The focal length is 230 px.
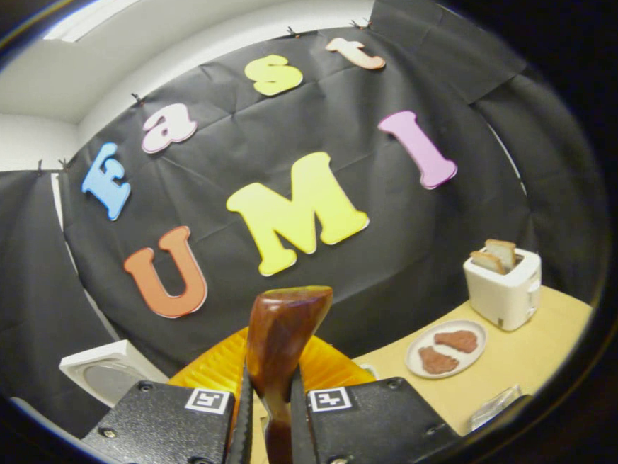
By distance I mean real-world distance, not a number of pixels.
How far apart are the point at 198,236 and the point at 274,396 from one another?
658mm

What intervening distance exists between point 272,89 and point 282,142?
0.28m

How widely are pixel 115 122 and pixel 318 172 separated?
3.216ft

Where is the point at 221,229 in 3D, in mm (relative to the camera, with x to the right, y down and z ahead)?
(-264, -9, 658)

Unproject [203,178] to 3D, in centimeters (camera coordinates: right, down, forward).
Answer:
(-33.7, -20.2, 66.8)

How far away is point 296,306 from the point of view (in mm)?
75

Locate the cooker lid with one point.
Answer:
(106, 376)

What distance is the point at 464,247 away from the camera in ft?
2.13

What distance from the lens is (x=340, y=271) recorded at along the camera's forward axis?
65.0 centimetres

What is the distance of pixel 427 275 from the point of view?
25.41 inches

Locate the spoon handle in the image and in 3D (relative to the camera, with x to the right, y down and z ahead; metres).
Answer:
(279,341), at (-0.009, 0.046, 0.075)

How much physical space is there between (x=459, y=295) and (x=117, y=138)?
5.017ft

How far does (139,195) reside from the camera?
2.117 ft

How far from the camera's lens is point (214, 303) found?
2.042 feet

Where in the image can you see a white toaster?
(502, 280)

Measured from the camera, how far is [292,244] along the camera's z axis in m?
0.67

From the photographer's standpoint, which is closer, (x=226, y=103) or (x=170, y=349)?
(x=170, y=349)

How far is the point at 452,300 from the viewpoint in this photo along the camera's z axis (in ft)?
2.11

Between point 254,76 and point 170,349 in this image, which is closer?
point 170,349
